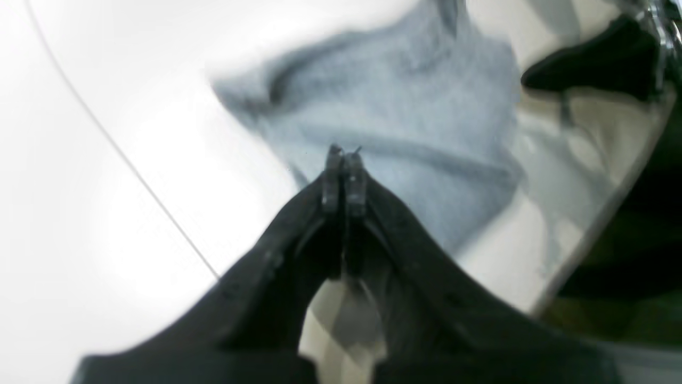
<question>What's the camera's distance to the spot at pixel (128, 124)? Tell me briefly.</question>
<answer>197 millimeters or so.</answer>
<question>the spot at pixel (311, 16) or the spot at pixel (141, 129) nearer to camera
Answer in a sentence.</question>
<answer>The spot at pixel (141, 129) is nearer.</answer>
<question>Looking at this photo, is the spot at pixel (184, 123) or the spot at pixel (331, 64) farther from where the picture was taken? Answer in a sentence.</question>
<answer>The spot at pixel (331, 64) is deeper.</answer>
<question>Could you estimate how far the spot at pixel (284, 17) is from the camera? Tell me briefly.</question>
<answer>245 millimeters, roughly.</answer>
<question>Please tell me the depth of the spot at pixel (156, 18) as seen from the camera. Answer in a sentence.</question>
<answer>I'd estimate 214 millimeters.</answer>
<question>How far apart are the spot at pixel (184, 123) and the spot at pixel (128, 124) in real space, point to point? Tell me briefly.</question>
<answer>Approximately 35 millimeters.</answer>
